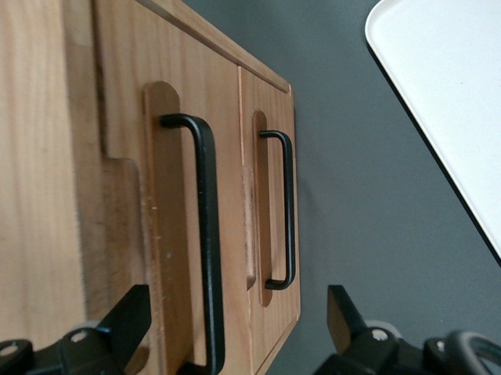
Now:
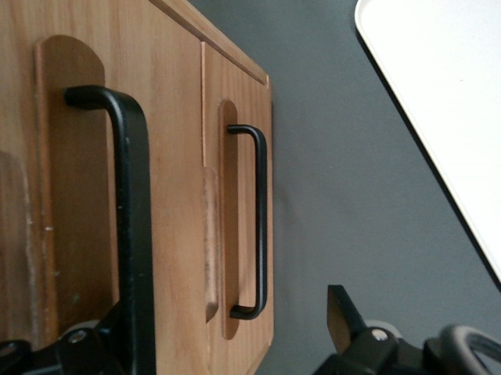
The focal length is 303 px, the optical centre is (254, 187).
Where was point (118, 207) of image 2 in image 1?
[199, 192]
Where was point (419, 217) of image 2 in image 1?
[428, 204]
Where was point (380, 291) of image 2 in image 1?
[394, 271]
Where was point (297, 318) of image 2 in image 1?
[320, 296]
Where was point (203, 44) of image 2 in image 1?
[239, 68]
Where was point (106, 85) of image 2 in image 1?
[181, 110]
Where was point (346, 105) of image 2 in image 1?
[359, 108]
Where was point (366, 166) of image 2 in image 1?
[379, 160]
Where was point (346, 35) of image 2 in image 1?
[358, 47]
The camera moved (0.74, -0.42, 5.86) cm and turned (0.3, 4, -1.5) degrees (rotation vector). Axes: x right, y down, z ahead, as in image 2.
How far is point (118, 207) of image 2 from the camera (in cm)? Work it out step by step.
Same point in image 1: (199, 192)
Lens distortion: small
Without the rotation = (199, 192) rotated by (-0.3, -4, 1.5) degrees = (177, 192)
Shift in x = 177 − 118 = 59 px
Pixels from centre = 177 − 254 = -77 px
Depth = (focal length × move right − pixels from centre × move ahead) / shift = (303 × 0.74 − (-77) × 5.86) / 59 = (224.22 − (-451.22)) / 59 = 675.44 / 59 = 11.4 cm
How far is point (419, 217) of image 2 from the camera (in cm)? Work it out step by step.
Same point in image 1: (428, 204)
Lens distortion: small
Without the rotation = (428, 204) rotated by (-0.3, -4, 1.5) degrees = (400, 209)
Shift in x = 400 − 419 = -19 px
Pixels from centre = 400 − 254 = 146 px
Depth = (focal length × move right − pixels from centre × move ahead) / shift = (303 × 0.74 − 146 × 5.86) / (-19) = (224.22 − 855.56) / (-19) = -631.34 / (-19) = 33.2 cm
